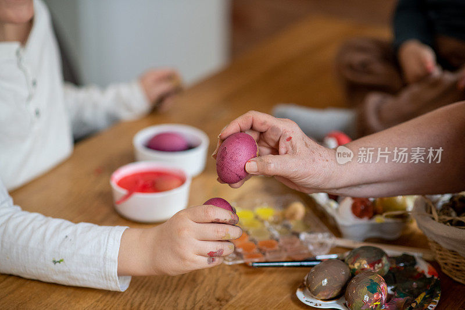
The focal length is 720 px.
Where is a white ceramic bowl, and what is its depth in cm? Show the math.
Position in the image: (150, 199)
Edge pixels: (113, 192), (188, 196)
Span in the image = √((188 − 113)² + (196 − 192)²) = 75 px
Real span ≈ 9.9 cm
Distance = focal length × real span / span in the image = 720 × 9.9 / 75 = 95.0 cm
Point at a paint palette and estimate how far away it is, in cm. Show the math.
Position in the image: (400, 287)
Edge pixels: (299, 299), (439, 281)
Span in the image = √((439 − 299)² + (299 − 281)²) = 141 px
Real span ≈ 16.2 cm
Distance = focal length × real span / span in the image = 720 × 16.2 / 141 = 82.7 cm
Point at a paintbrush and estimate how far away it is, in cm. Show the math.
Position in the image: (300, 262)
Edge pixels: (249, 264), (344, 256)
Span in the image = √((344 − 249)² + (264 − 256)²) = 95 px
Real span ≈ 11.6 cm
Distance = focal length × real span / span in the image = 720 × 11.6 / 95 = 87.9 cm
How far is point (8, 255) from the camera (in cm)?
82.7
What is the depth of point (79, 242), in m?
0.819
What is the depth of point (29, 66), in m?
0.957
